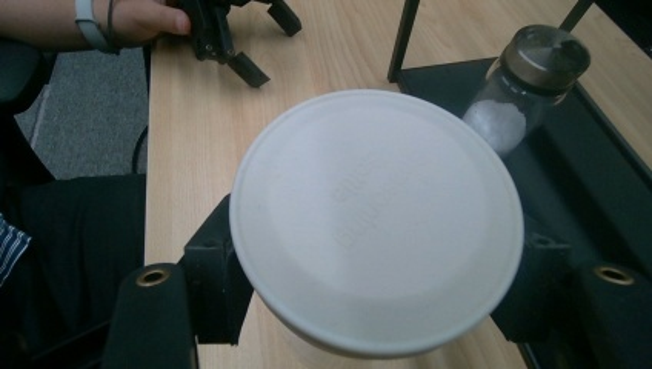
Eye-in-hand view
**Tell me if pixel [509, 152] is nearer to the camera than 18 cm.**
No

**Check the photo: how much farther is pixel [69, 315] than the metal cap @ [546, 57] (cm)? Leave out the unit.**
5.3

